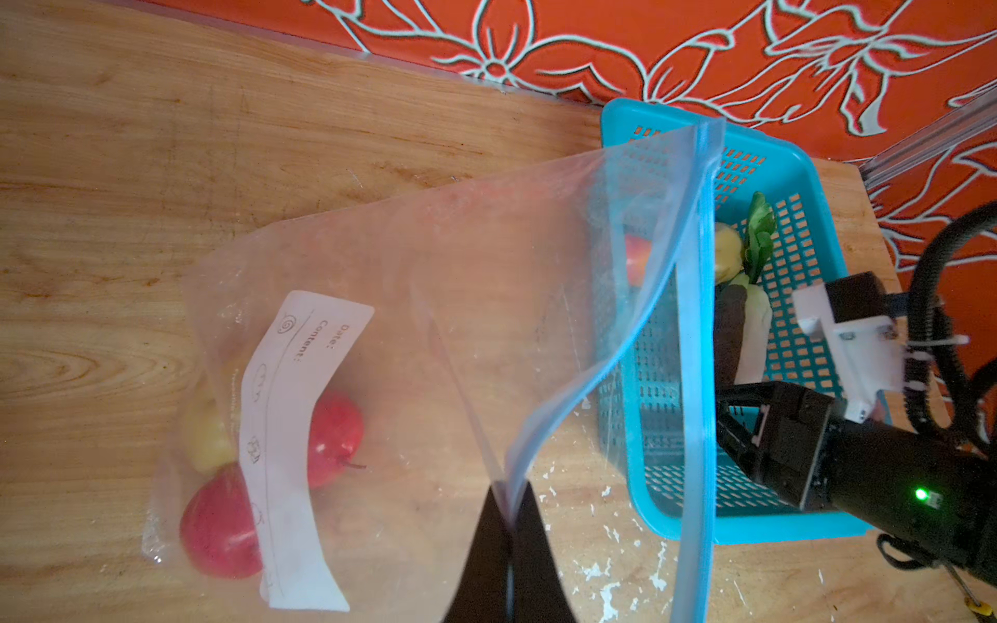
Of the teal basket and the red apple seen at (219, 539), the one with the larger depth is the teal basket.
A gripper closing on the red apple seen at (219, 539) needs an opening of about 4 centimetres.
